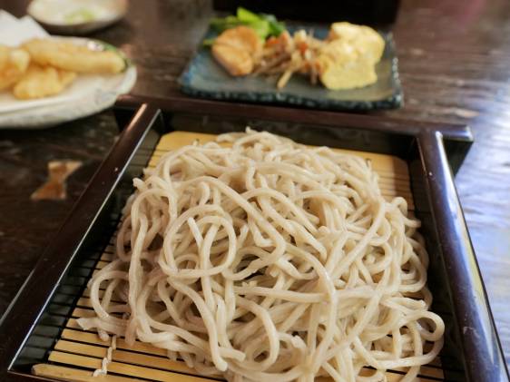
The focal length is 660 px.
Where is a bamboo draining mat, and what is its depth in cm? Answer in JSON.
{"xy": [149, 357], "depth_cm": 33.1}
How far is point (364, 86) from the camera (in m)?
0.544
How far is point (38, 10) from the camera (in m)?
0.669
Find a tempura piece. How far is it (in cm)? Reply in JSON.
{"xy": [73, 56], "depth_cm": 50.9}
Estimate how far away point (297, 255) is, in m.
0.341
